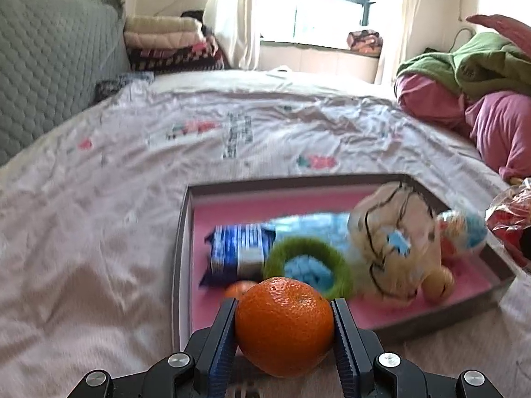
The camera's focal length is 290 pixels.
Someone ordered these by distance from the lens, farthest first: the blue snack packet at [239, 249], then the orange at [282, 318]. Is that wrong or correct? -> correct
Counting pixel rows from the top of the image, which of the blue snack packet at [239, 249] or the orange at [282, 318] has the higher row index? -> the orange
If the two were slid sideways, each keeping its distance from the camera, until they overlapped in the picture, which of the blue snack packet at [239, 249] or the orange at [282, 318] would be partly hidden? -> the blue snack packet
